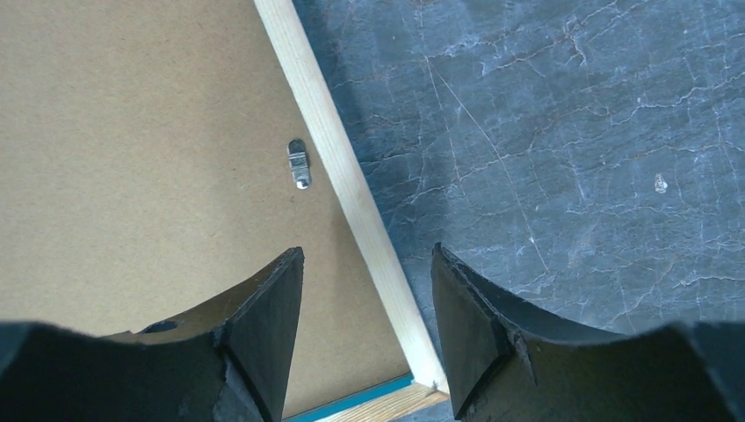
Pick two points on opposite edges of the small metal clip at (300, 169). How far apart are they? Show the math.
Physical span ≈ 2.4 cm
Edges: (295, 139), (303, 188)
Apparent span = √((303 − 295)² + (188 − 139)²) = 50 px
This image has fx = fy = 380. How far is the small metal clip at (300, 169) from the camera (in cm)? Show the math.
Depth = focal length × physical span / apparent span = 380 × 2.4 / 50 = 18.2 cm
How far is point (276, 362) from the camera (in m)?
0.105
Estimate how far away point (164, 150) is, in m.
0.183
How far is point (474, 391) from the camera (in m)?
0.088
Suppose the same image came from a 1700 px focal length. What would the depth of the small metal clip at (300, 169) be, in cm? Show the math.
Depth = focal length × physical span / apparent span = 1700 × 2.4 / 50 = 81.6 cm
